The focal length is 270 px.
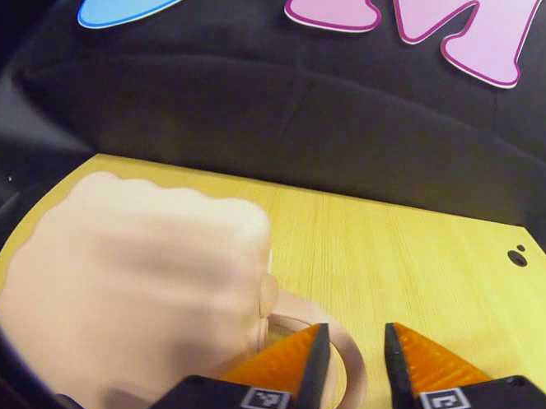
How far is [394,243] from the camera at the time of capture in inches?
15.93

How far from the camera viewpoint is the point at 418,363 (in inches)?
2.97

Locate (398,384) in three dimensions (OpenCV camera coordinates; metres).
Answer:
(0.037, 0.074, 0.065)

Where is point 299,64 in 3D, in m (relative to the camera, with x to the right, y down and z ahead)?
(0.020, -0.206, 0.300)

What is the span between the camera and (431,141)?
34.6cm

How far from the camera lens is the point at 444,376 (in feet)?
0.20

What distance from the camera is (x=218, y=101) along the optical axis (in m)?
0.36

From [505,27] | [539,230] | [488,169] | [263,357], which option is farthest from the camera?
[539,230]

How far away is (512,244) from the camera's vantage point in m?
0.40

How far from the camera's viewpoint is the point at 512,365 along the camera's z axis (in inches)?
7.70

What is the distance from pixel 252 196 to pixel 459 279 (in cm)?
39.7

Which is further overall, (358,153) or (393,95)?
(358,153)

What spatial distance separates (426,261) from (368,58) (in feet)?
1.21

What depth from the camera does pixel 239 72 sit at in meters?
0.32

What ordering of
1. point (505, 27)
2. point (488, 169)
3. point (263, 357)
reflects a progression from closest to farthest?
point (263, 357) < point (505, 27) < point (488, 169)

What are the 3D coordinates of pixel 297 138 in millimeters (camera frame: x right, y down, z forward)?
(34, -115, 396)

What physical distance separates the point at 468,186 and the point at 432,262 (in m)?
0.19

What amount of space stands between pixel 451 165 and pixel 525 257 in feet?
1.05

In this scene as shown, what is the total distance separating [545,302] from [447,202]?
332 millimetres

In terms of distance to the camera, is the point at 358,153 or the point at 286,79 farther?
the point at 358,153

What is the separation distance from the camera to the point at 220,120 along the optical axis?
1.291ft

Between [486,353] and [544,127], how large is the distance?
470 millimetres
